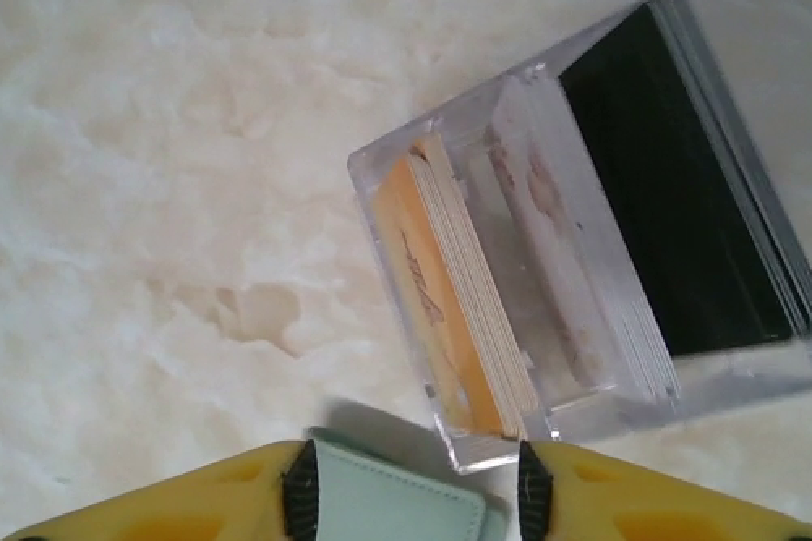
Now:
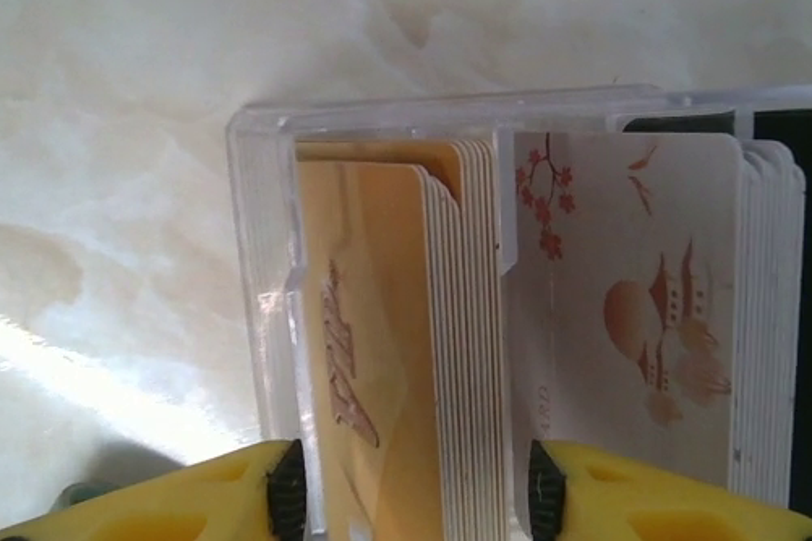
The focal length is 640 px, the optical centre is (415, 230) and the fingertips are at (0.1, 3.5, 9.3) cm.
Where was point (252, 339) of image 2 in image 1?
[394, 314]
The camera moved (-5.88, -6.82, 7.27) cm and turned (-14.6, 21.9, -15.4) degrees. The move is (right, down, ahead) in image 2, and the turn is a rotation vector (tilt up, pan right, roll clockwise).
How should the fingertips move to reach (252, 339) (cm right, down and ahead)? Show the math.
Match in image 1: (394, 314)
Lens distortion: small
Corrected for the turn = (394, 314) rotated by (14.6, -21.9, 15.4) degrees = (133, 105)
Parallax in y = 105 - 339 = -234 px
Pixels from centre = 105 - 230 = -125 px
Depth = (focal length · move down - pixels from centre · move ahead) / parallax = (640 · (-6.82) - (-125) · 7.27) / (-234) = (-4364.8 - (-908.75)) / (-234) = -3456.05 / (-234) = 14.8 cm
Right of the camera = (x - centre x) · depth / focal length = (252 - 415) · 14.8 / 640 = -3.8 cm
Down from the camera = (y - centre y) · depth / focal length = (339 - 230) · 14.8 / 640 = 2.5 cm
Offset = (right, down, depth) - fingertips = (-3.8, 2.5, 14.8) - (0.1, 3.5, 9.3) = (-3.9, -1.0, 5.5) cm
Between the fingers? no
